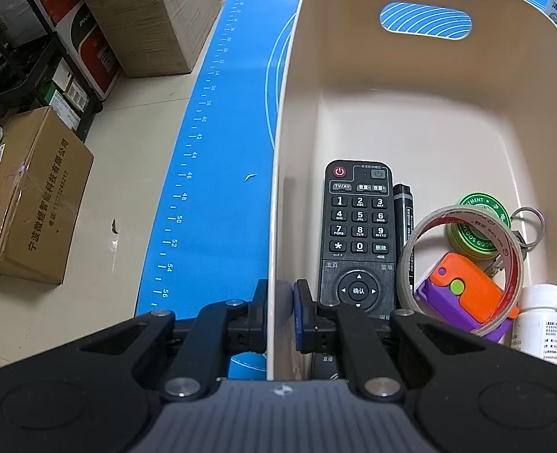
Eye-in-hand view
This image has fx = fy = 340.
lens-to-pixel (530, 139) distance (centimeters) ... 22.5
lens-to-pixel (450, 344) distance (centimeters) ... 7.4
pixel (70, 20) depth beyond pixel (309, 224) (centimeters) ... 46.1
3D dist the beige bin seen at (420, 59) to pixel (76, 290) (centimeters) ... 84.7
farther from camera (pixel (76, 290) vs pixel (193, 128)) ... pixel (76, 290)
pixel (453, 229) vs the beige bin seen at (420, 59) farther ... beige bin seen at (420, 59)
